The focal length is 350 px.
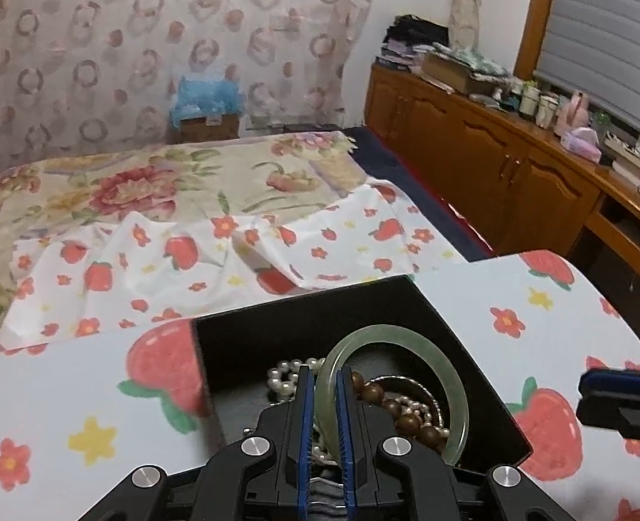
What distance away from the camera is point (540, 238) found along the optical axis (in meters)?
1.195

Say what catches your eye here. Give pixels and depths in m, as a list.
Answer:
- black box (326, 301): 0.192 m

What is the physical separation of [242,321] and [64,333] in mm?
486

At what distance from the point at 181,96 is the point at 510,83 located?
5.485ft

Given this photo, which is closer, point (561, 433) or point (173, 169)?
point (561, 433)

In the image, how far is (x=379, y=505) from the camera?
62 mm

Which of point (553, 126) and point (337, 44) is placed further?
point (337, 44)

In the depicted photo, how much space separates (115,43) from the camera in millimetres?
1289

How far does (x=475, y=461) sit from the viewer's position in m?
0.156

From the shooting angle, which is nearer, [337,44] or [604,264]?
[604,264]

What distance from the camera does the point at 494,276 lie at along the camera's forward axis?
0.316 meters

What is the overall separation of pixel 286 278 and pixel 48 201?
0.790 m

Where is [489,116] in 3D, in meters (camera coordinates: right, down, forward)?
(0.716, -0.631, 1.302)

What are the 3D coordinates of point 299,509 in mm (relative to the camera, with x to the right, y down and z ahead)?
(-5, 53, 63)

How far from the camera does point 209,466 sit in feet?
0.225

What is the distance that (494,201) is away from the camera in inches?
54.19

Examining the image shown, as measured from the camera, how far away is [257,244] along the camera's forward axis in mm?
628

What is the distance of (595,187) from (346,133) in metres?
0.978
